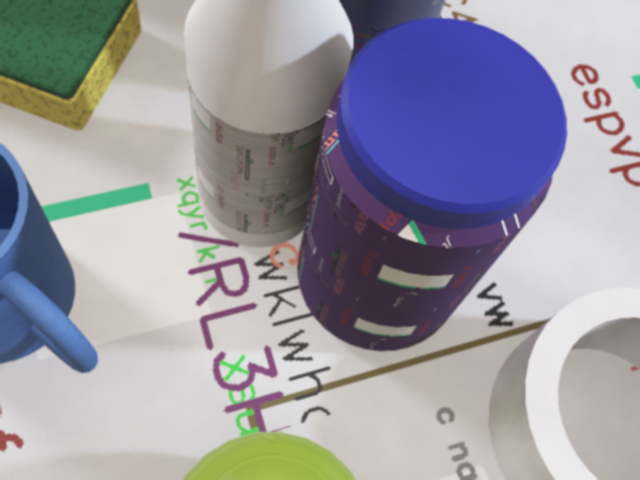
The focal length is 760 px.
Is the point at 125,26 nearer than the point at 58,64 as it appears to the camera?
No

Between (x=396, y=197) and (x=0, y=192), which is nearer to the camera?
(x=396, y=197)

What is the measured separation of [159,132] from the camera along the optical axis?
385mm

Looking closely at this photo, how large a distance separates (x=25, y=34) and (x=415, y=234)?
0.757ft

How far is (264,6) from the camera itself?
0.234 meters

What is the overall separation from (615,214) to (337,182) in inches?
8.30

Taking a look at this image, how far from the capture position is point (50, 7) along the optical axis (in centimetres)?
36.8

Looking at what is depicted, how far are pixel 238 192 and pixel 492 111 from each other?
0.397ft

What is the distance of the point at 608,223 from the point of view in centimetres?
39.1

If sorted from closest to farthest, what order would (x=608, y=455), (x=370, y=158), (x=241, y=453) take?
(x=370, y=158) < (x=241, y=453) < (x=608, y=455)

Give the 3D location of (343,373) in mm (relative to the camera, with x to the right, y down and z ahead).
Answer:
(11, 60, 345)

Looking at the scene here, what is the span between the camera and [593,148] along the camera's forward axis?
409 mm

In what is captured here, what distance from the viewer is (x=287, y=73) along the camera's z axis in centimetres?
24.9

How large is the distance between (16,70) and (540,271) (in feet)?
0.876

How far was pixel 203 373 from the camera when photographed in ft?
1.109

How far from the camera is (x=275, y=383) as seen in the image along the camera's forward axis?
1.114ft

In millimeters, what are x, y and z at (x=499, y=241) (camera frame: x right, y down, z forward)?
(57, 0, 243)
